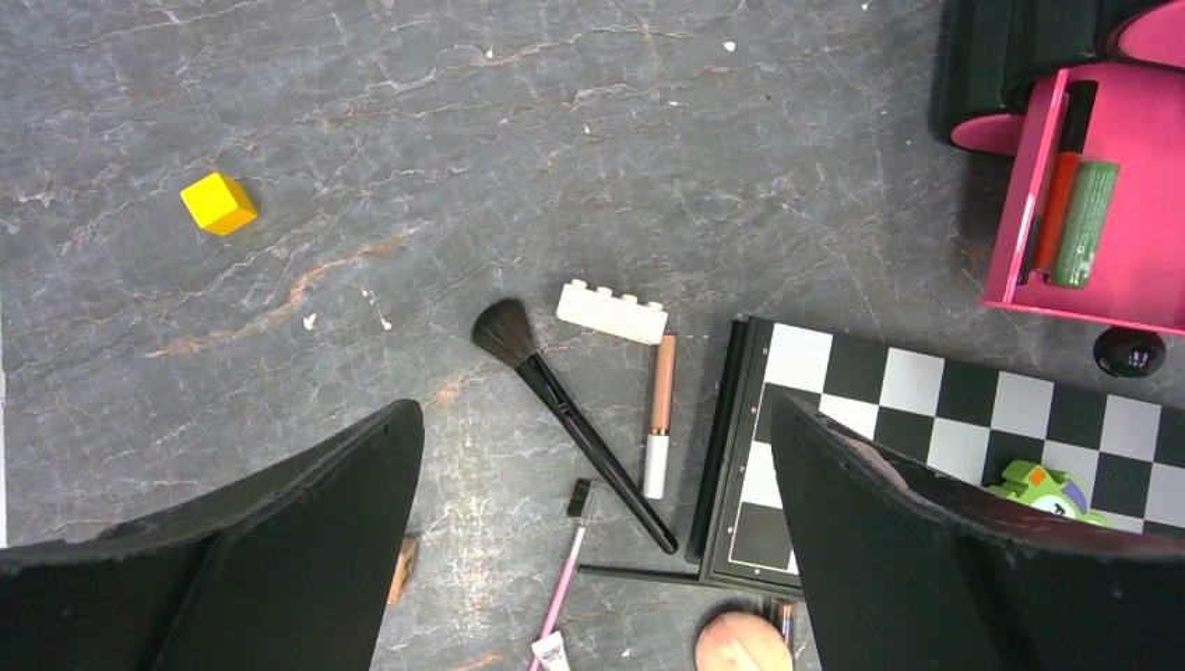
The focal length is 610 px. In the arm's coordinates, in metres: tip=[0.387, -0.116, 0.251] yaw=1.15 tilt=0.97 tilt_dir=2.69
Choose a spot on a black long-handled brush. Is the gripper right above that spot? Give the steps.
Black long-handled brush: at (503, 336)
Spot straight below the gripper: (579, 398)
Error right in the image ≈ -0.046 m
Error up in the image ≈ 0.037 m
Image right, in the arm's axes = (cos(yaw), sin(yaw)) = (cos(1.15), sin(1.15)) = (0.408, 0.913)
Image up, in the arm's axes = (-sin(yaw), cos(yaw)) = (-0.913, 0.408)
Move = error right × image right + error up × image up = -0.046 × (0.408, 0.913) + 0.037 × (-0.913, 0.408) = (-0.053, -0.027) m
New position = tip + move = (0.387, -0.116) + (-0.053, -0.027) = (0.334, -0.143) m
Length of the move = √((-0.053)² + (-0.027)²) = 0.059 m
Lined up (within 0.02 m)? 0.059 ≥ 0.02, so no
